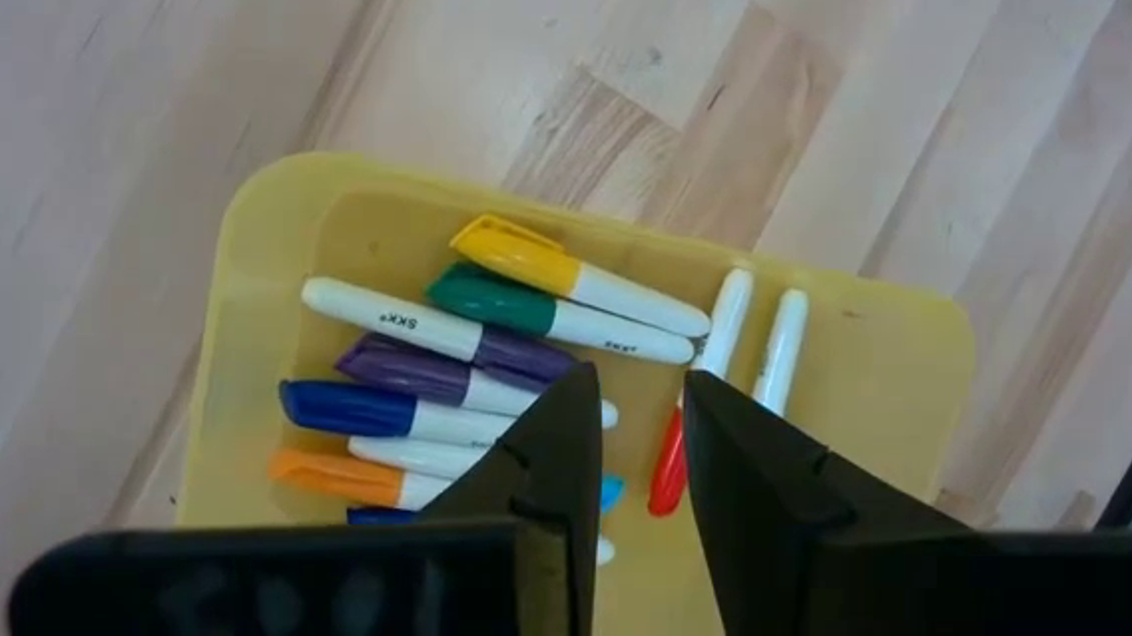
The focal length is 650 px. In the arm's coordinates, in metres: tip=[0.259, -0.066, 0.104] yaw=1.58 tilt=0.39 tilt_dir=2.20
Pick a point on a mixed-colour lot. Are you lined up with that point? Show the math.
Mixed-colour lot: at (487, 349)
Spot straight below the gripper: (534, 314)
Gap right in the picture: about -0.014 m
Gap up in the picture: about -0.010 m
Picture right, in the arm's axes = (cos(yaw), sin(yaw)) = (cos(1.58), sin(1.58)) = (-0.009, 1.000)
Picture up, in the arm's axes = (-sin(yaw), cos(yaw)) = (-1.000, -0.009)
Move = gap right * picture right + gap up * picture up = -0.014 * (-0.009, 1.000) + (-0.010) * (-1.000, -0.009) = (0.010, -0.014) m
Target = tip + move = (0.259, -0.066) + (0.010, -0.014) = (0.269, -0.080) m
Distance to move = sqrt(0.010^2 + (-0.014)^2) = 0.017 m
Lined up (within 0.02 m)? 0.017 < 0.02, so yes
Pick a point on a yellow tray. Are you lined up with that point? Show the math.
Yellow tray: at (289, 218)
Spot straight below the gripper: (534, 314)
Gap right in the picture: about -0.067 m
Gap up in the picture: about 0.029 m
Picture right, in the arm's axes = (cos(yaw), sin(yaw)) = (cos(1.58), sin(1.58)) = (-0.009, 1.000)
Picture up, in the arm's axes = (-sin(yaw), cos(yaw)) = (-1.000, -0.009)
Move = gap right * picture right + gap up * picture up = -0.067 * (-0.009, 1.000) + 0.029 * (-1.000, -0.009) = (-0.028, -0.067) m
Target = tip + move = (0.259, -0.066) + (-0.028, -0.067) = (0.231, -0.133) m
Distance to move = sqrt((-0.028)^2 + (-0.067)^2) = 0.073 m
Lined up (within 0.02 m)? 0.073 >= 0.02, so no
